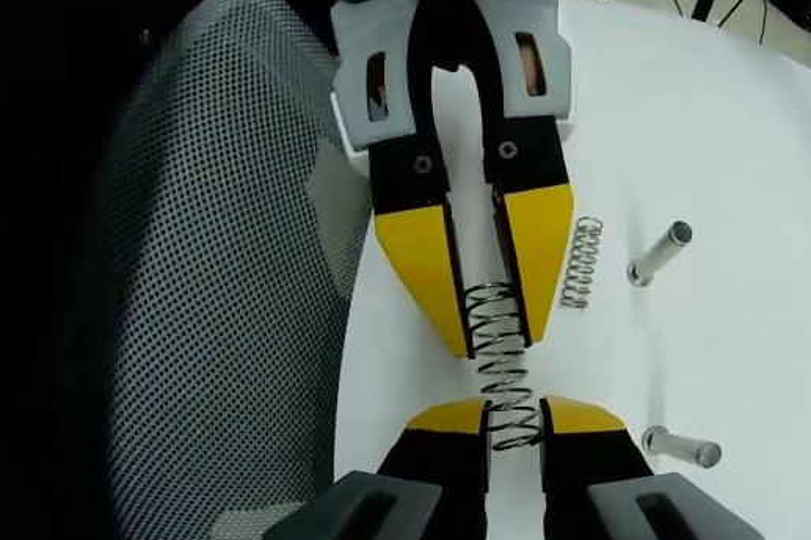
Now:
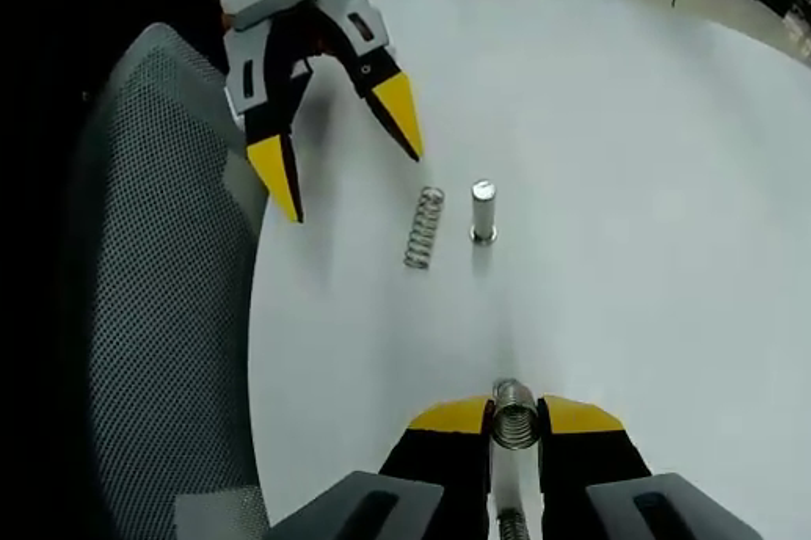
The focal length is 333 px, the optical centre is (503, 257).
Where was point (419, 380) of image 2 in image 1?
hidden
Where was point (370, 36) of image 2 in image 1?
moved
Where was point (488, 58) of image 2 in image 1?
[613, 78]
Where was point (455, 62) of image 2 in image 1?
[581, 76]
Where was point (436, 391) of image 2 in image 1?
hidden
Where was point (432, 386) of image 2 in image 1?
hidden
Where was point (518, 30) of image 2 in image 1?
[634, 52]
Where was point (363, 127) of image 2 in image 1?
hidden
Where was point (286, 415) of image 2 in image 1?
hidden
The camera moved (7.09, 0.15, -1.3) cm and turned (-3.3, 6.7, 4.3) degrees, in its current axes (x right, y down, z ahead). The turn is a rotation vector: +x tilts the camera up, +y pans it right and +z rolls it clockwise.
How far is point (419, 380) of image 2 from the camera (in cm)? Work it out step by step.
Same point in image 1: hidden, so can't triangulate
Depth ≈ 17.8 cm
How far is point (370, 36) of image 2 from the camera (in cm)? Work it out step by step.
Same point in image 1: it moved, so can't triangulate
Depth ≈ 14.7 cm
